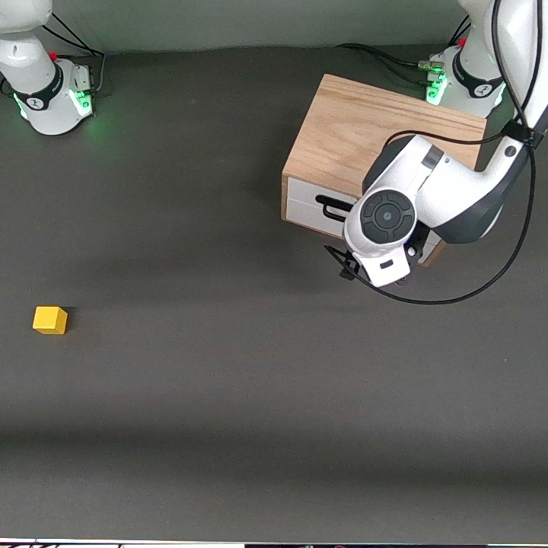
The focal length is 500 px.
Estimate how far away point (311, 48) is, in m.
1.328
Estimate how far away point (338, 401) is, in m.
1.011
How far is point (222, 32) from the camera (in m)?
1.300
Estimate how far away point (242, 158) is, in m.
1.211
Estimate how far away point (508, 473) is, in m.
0.947
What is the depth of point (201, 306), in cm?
109.2
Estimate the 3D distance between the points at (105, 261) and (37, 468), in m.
0.451
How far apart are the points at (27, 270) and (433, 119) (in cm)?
93.5
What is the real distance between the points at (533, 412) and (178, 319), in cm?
74.6
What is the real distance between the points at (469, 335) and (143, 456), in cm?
71.4
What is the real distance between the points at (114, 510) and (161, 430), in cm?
16.9
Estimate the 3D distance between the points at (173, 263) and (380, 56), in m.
0.769
